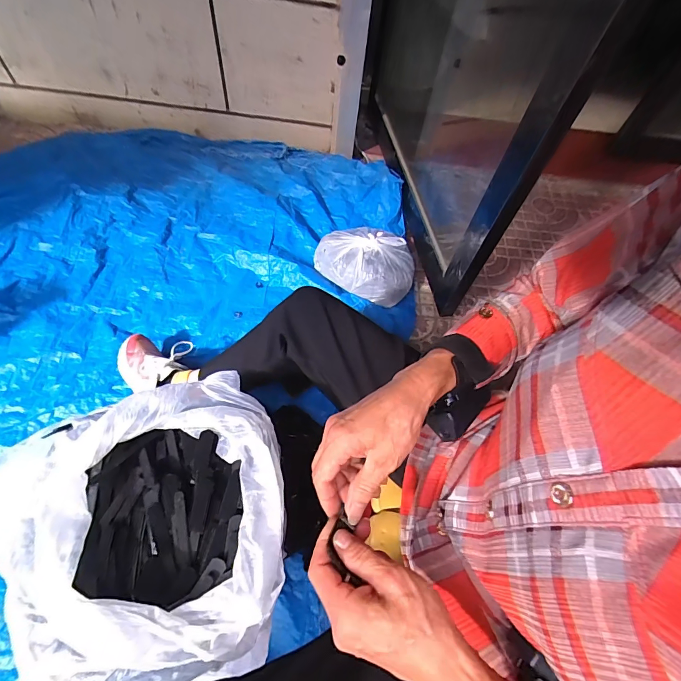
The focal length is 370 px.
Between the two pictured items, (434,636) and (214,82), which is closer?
(434,636)

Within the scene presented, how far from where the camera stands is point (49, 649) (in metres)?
0.364

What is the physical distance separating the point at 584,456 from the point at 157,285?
3.311 ft

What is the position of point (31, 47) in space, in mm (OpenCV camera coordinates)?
(-868, -824, 1040)

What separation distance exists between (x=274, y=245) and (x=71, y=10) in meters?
0.767

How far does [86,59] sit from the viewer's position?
1053 mm

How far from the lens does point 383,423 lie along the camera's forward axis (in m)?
0.288

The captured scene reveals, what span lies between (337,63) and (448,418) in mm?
1170

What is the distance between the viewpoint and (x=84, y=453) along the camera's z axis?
0.411 m

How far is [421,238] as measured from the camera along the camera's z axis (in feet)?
3.617

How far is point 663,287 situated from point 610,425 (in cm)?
7.7

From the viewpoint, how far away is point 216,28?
996mm

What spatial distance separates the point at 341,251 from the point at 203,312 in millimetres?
391

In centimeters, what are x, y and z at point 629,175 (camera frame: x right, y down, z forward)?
(118.0, -67.2, 151.2)

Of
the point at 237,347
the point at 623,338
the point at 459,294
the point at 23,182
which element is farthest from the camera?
the point at 23,182

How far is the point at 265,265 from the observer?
1.035 m

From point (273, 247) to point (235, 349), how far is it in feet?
1.491

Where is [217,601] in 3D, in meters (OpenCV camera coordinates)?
(-0.125, 0.265, 0.376)

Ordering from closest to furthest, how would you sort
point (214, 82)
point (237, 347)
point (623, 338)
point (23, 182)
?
point (623, 338), point (237, 347), point (23, 182), point (214, 82)

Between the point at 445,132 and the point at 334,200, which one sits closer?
the point at 334,200

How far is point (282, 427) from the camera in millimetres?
790

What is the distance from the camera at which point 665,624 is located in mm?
147

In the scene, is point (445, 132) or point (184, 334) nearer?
point (184, 334)
